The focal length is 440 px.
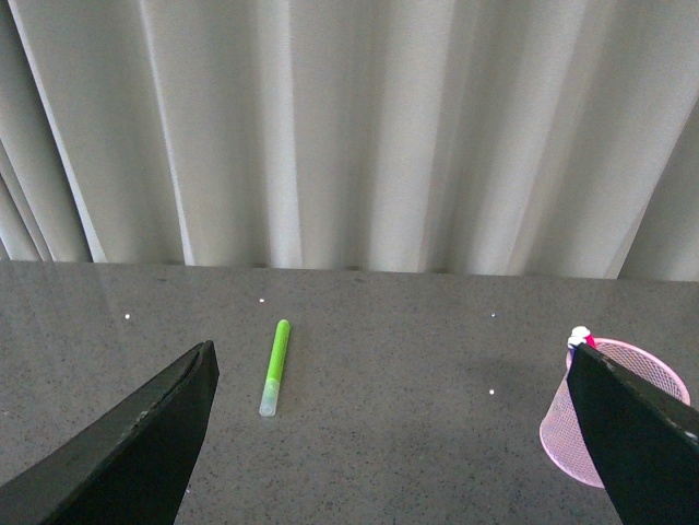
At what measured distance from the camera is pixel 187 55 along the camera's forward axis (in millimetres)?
505

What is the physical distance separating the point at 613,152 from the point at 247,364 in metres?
0.55

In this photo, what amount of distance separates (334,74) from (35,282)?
497 millimetres

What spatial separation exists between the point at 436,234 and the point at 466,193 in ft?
0.25

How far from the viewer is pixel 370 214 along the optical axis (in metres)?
0.64

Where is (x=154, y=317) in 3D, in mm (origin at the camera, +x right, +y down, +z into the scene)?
(-248, 62, 553)

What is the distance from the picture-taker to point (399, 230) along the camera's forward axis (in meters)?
0.62

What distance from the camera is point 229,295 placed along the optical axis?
60.0 cm

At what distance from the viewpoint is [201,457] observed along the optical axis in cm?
38.8

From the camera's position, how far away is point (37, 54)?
486mm

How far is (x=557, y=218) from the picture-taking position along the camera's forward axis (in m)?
0.66

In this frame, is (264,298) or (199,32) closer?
(199,32)

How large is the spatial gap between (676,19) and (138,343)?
71.9cm

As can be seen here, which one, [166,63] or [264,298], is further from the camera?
[264,298]

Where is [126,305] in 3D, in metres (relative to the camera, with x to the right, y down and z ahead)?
(-0.293, 0.049, 0.570)

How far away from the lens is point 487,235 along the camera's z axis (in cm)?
64.2

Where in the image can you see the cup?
(565,433)

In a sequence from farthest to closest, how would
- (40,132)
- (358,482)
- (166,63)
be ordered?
1. (40,132)
2. (166,63)
3. (358,482)
